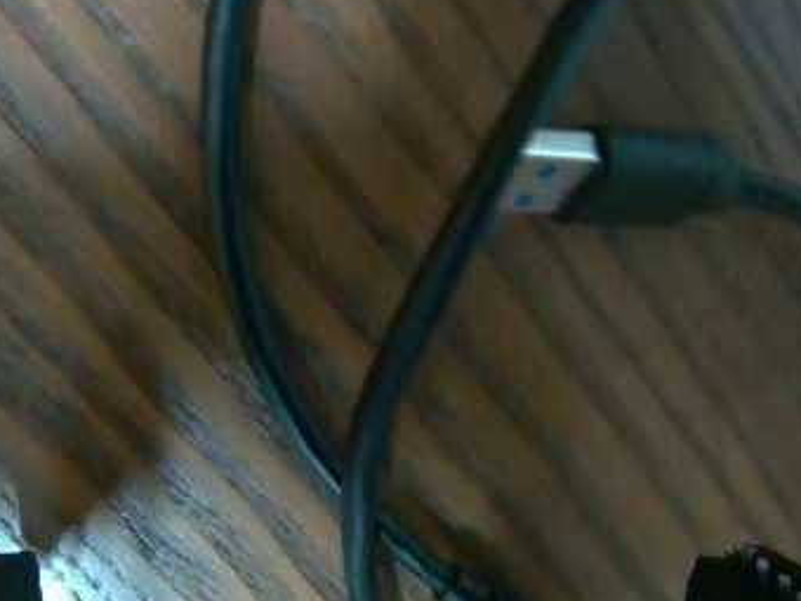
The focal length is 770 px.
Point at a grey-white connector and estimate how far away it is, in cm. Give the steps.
Pixel: (559, 156)
Edges: (550, 130), (550, 213)
Size in pixels = 213 - 130 = 83 px
Physical size ~ 1.1 cm
Depth = focal length * physical size / size in pixels = 770 * 1.1 / 83 = 10.2 cm
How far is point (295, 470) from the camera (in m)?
0.11
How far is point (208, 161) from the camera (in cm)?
9.5
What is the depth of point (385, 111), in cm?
9.9
